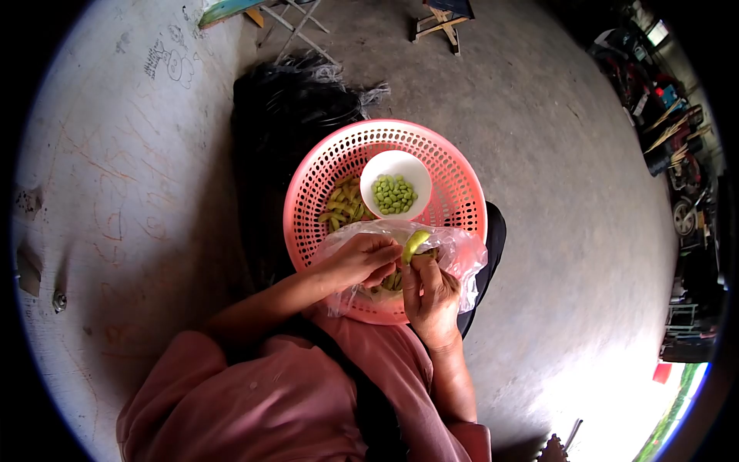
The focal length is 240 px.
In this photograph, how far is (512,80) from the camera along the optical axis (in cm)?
97.9

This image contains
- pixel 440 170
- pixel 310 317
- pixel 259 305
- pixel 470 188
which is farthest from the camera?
pixel 440 170

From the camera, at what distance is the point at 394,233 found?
1.205ft

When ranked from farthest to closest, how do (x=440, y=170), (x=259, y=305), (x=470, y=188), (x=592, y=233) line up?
(x=592, y=233) → (x=440, y=170) → (x=470, y=188) → (x=259, y=305)

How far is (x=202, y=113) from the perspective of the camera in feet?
1.498

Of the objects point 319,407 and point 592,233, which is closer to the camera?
point 319,407

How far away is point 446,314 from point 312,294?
170mm

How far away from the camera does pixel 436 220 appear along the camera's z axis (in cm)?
47.7

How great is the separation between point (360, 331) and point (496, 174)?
82.3 centimetres

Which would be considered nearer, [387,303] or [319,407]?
[319,407]

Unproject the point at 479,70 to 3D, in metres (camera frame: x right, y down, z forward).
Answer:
(0.574, -0.848, 0.955)

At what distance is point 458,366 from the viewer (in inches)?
11.11

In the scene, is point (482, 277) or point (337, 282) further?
point (482, 277)

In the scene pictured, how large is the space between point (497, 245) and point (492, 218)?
5.6cm

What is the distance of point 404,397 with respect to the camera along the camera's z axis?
0.203 meters

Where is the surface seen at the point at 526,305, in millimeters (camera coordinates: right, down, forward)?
(604, 295, 749)

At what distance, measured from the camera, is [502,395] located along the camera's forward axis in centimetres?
68.9

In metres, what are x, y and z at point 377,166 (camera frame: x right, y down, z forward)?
(0.010, -0.114, 0.415)

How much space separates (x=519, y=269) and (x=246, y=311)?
2.935 feet

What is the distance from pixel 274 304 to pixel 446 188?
1.206ft

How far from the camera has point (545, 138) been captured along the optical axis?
0.904 metres

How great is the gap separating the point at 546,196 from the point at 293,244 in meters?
1.045

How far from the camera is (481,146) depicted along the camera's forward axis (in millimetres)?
863
